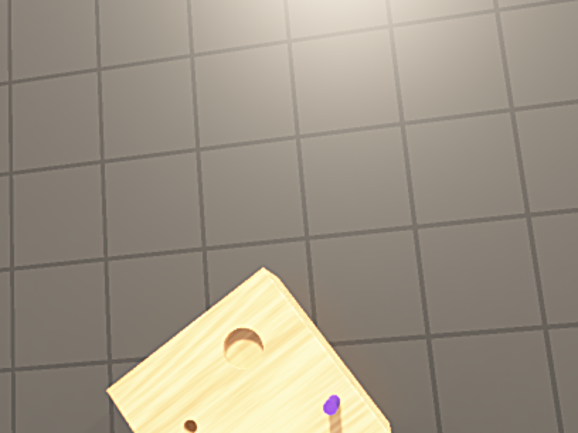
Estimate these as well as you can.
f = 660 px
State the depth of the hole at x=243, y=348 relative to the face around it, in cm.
0.4 centimeters.

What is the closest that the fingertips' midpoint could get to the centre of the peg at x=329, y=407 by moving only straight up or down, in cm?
1.9 centimeters.

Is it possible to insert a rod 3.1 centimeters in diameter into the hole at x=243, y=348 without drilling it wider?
No.

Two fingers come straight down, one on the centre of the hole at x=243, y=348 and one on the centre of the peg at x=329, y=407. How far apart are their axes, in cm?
3.5 centimeters.

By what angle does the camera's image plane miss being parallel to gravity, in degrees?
77 deg.

